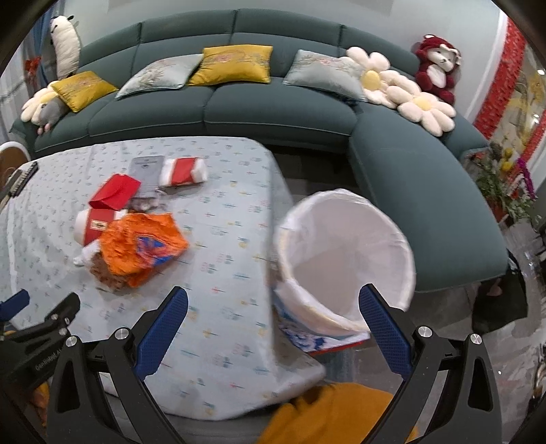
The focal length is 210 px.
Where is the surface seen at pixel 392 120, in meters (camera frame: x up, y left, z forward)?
(0.576, -0.626, 0.881)

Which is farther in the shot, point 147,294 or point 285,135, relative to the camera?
point 285,135

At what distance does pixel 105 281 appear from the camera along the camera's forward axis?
0.239 meters

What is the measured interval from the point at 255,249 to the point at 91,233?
0.263 metres

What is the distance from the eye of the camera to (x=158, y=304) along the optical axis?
25.7 centimetres

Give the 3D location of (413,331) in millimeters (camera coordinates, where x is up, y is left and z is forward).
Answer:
(-42, -58, 67)

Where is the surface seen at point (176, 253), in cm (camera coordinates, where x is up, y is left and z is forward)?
(-3.5, 14.3, 28.7)

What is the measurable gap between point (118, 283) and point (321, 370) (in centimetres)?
37.3

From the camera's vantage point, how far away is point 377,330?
0.086 m

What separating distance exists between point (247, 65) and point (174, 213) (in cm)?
94.7

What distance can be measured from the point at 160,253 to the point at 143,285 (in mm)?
62

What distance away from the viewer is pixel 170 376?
202 mm

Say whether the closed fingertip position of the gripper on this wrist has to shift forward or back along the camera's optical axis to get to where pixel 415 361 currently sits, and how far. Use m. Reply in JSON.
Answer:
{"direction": "back", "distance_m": 0.075}

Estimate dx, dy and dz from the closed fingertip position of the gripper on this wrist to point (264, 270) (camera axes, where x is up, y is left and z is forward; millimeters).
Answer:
(-25, 15, 183)

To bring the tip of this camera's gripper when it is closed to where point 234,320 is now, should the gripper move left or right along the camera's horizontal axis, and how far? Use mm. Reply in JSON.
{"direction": "left", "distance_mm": 54}

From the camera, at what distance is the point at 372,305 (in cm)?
9.4

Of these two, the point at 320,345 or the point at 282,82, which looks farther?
the point at 282,82

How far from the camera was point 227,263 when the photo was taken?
1.020 feet

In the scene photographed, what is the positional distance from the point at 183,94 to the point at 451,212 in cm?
122.7

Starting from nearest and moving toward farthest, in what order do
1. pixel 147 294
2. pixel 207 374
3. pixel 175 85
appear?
pixel 207 374 < pixel 147 294 < pixel 175 85

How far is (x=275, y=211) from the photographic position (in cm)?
42.8

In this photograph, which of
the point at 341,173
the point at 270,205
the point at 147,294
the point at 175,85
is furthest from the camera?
the point at 341,173

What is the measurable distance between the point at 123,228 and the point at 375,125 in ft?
3.293

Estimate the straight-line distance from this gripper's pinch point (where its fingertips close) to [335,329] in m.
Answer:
0.186

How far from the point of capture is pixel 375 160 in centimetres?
68.9

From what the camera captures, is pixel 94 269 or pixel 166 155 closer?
pixel 94 269

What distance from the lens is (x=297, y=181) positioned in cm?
109.7
